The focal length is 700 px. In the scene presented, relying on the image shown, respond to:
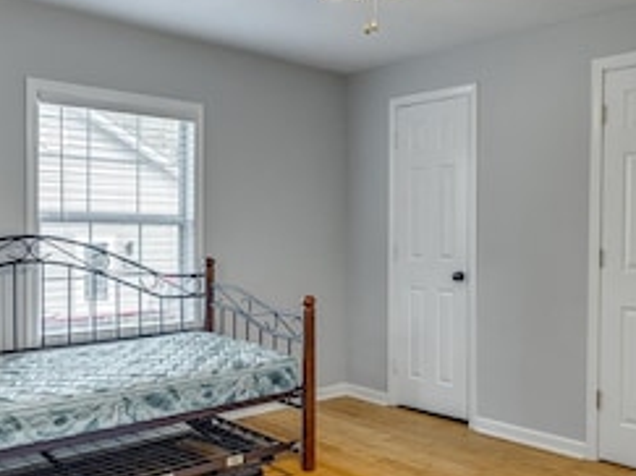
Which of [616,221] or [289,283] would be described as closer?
[616,221]

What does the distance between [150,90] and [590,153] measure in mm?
2527

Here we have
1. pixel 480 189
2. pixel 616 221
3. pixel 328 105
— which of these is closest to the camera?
pixel 616 221

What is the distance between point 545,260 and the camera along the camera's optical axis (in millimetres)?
3918

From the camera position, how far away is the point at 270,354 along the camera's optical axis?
11.7 ft

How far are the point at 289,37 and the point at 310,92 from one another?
786 mm

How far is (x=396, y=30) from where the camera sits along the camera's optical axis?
4.01 m

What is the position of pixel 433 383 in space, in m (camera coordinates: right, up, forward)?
(0.78, -0.96, 4.62)

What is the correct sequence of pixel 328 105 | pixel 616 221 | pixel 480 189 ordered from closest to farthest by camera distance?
pixel 616 221, pixel 480 189, pixel 328 105

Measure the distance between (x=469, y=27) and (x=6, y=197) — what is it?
2.65m

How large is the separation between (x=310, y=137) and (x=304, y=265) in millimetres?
906

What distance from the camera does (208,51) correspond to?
175 inches

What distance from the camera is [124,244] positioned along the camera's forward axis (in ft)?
13.5

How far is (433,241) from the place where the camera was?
15.1 feet

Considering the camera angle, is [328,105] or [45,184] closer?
[45,184]

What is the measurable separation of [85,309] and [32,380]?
0.98 metres

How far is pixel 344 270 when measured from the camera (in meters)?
5.20

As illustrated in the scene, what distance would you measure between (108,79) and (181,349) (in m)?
1.57

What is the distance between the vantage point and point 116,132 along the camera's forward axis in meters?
4.10

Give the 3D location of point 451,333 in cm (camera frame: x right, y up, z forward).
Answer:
(87, -61, 448)

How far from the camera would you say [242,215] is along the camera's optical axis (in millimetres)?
4606

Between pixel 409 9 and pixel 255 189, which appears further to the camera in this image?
pixel 255 189

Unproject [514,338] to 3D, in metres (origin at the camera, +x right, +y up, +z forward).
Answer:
(1.17, -0.59, 4.09)
